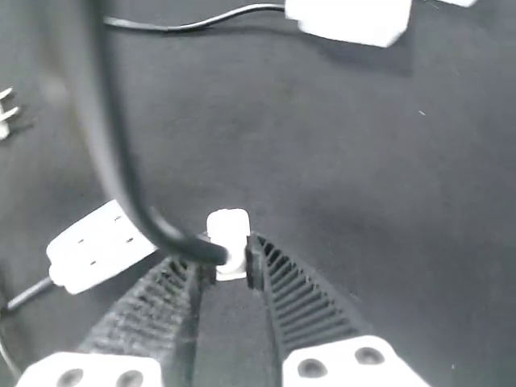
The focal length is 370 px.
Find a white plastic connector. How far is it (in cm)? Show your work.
Location: (101, 245)
Opposite edges: (78, 221), (112, 276)
Size in the image = √((112 - 78)² + (276 - 221)²) = 65 px
Physical size ≈ 3.4 cm
Depth = focal length · physical size / size in the image = 370 · 3.4 / 65 = 19.4 cm
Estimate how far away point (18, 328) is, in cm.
18.6
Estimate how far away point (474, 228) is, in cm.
18.4
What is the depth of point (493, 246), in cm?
18.3
